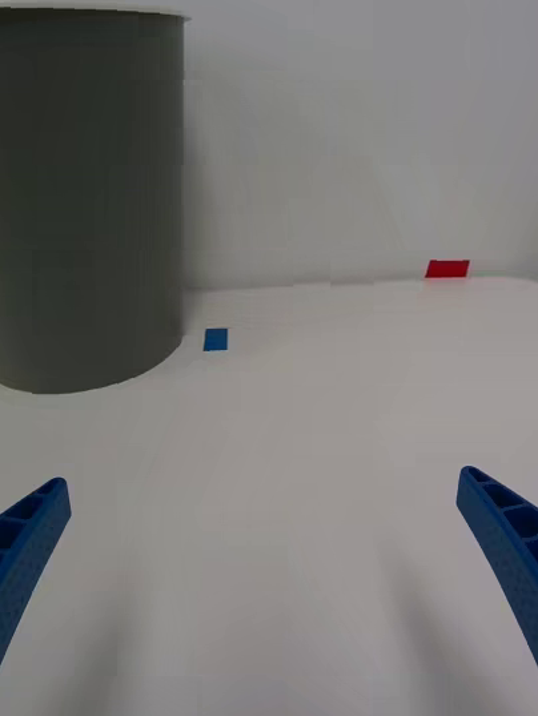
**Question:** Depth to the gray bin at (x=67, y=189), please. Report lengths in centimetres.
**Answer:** 28.9 cm

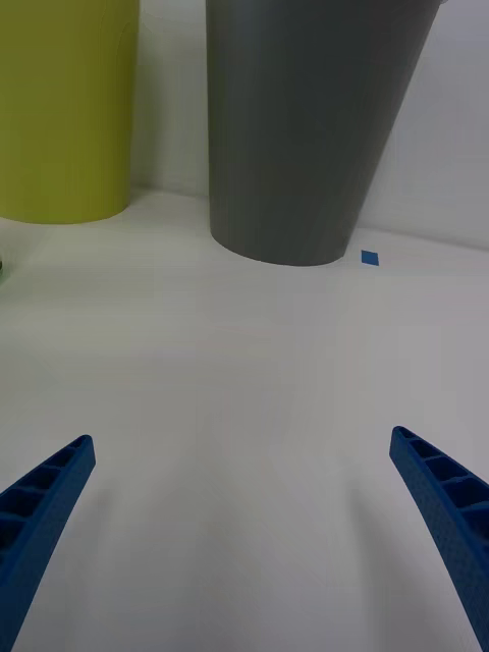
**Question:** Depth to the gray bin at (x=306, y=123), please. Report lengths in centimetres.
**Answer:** 32.1 cm

